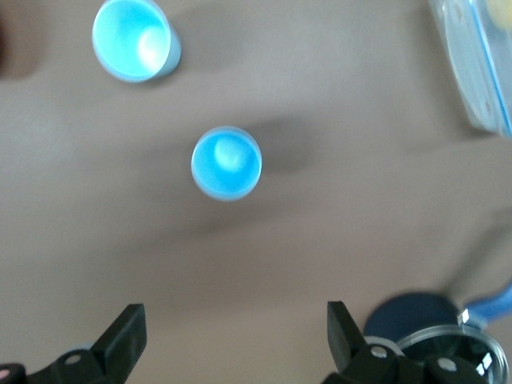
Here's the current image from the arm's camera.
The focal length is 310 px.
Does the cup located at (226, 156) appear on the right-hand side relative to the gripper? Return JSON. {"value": false}
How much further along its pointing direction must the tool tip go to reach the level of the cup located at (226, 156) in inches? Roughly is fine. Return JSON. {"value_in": 10}
